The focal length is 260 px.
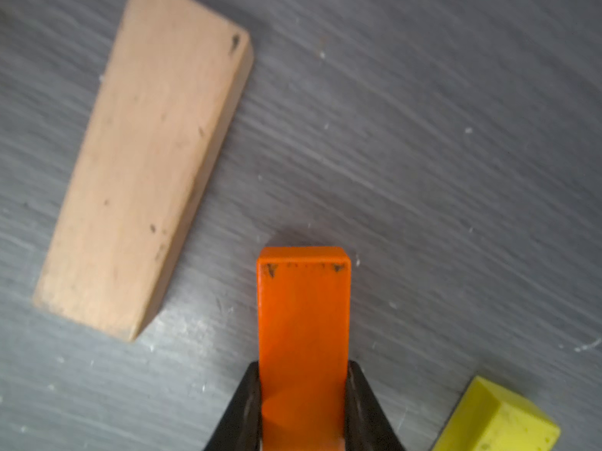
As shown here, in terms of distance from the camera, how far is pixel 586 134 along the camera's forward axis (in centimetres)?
9.0

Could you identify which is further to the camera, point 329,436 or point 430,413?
point 430,413

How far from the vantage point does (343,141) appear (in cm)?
8.7

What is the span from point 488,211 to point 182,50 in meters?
0.11

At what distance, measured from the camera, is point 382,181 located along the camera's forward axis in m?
0.09

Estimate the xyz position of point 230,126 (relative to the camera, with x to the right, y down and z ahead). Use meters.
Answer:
(-0.023, -0.030, 0.084)

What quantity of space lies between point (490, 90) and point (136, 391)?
0.16m

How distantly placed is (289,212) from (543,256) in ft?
0.33

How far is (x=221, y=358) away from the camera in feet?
0.32

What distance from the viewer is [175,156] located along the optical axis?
0.07m

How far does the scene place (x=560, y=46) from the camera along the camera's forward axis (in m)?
0.09

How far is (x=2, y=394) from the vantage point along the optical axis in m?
0.10

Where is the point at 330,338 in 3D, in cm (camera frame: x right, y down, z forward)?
(0.9, 3.2, 7.8)

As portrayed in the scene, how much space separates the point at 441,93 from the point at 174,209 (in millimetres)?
92

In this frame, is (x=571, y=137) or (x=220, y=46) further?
(x=571, y=137)

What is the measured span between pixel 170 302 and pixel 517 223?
130 mm

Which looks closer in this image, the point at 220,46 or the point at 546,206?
the point at 220,46

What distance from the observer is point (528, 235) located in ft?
0.31

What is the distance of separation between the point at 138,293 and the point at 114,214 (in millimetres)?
23

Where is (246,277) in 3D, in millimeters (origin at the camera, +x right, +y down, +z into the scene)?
(-20, 17, 93)

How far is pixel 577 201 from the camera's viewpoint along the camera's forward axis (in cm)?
9.4
